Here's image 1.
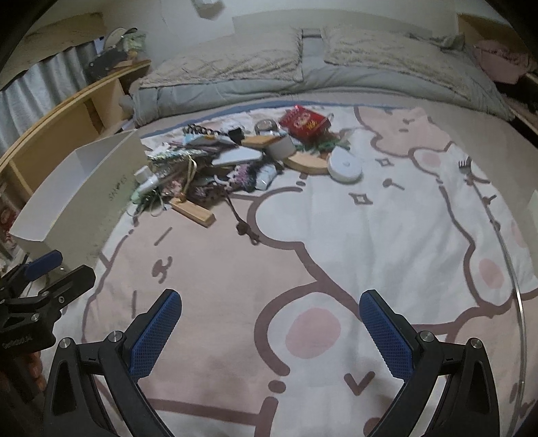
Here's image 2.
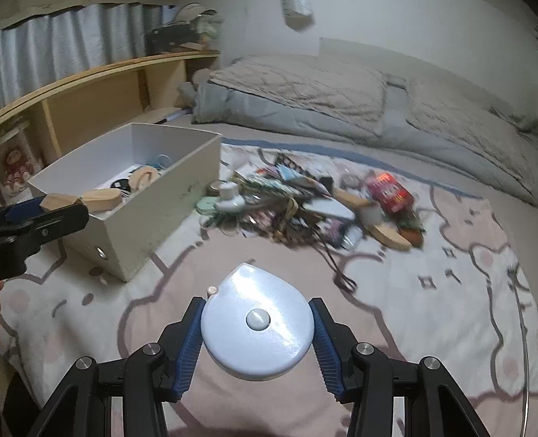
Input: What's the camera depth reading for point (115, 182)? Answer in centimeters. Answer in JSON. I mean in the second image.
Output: {"value_cm": 44.1}
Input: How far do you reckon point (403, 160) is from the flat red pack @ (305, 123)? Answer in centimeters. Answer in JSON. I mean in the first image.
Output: {"value_cm": 18.5}
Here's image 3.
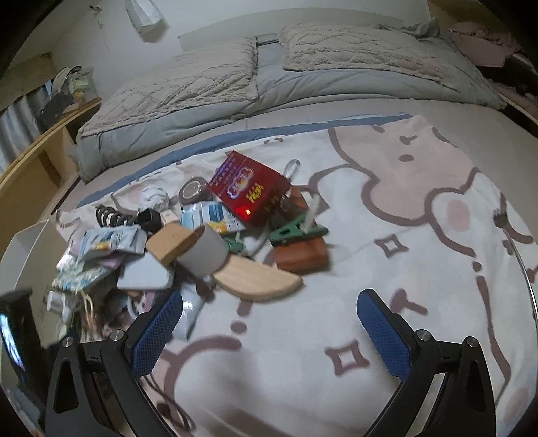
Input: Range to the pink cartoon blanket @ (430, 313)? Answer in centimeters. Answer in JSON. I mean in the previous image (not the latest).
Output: {"value_cm": 24.7}
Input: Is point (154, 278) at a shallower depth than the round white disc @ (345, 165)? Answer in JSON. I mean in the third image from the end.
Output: {"value": true}
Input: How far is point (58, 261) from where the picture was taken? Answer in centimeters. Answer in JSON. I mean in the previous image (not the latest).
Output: {"value_cm": 27.7}
